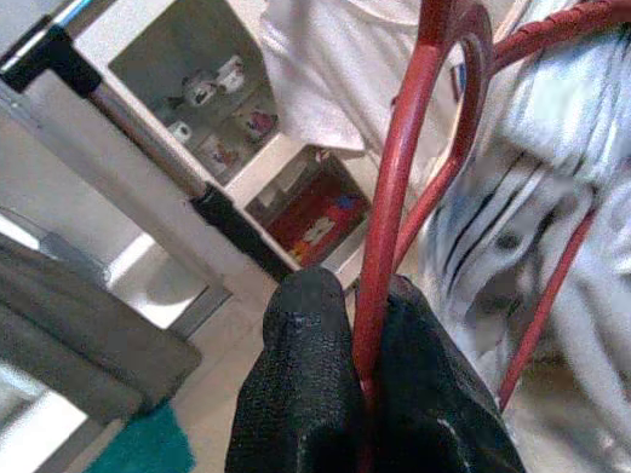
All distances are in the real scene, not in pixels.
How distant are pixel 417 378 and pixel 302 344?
0.016 m

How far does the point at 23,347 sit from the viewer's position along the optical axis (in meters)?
1.040

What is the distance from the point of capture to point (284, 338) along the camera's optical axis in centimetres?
6.9

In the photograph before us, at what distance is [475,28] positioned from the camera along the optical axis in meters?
0.077

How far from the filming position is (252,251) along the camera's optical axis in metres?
0.478

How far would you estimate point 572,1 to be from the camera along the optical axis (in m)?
0.124

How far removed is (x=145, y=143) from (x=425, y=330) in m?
0.358

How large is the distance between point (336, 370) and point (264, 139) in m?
1.007

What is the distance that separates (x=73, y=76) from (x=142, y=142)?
0.213ft

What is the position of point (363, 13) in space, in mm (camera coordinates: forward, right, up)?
(522, 49, 230)

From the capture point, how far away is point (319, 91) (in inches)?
23.83

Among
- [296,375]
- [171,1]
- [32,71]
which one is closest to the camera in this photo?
[296,375]

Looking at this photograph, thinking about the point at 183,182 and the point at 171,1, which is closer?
the point at 183,182

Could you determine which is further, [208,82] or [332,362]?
[208,82]

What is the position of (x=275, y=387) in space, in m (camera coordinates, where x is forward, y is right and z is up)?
(0.063, -0.005, -0.019)

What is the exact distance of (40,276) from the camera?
3.421 ft

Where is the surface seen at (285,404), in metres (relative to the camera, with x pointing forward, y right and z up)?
(0.060, -0.004, -0.021)

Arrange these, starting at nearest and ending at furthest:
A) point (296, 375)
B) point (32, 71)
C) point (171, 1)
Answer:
point (296, 375)
point (32, 71)
point (171, 1)

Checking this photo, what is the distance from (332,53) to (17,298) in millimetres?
858

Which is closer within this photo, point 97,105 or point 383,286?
point 383,286

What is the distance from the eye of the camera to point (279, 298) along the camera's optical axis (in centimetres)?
7.8

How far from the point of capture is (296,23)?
54.4cm

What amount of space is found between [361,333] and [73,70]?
34.8 cm
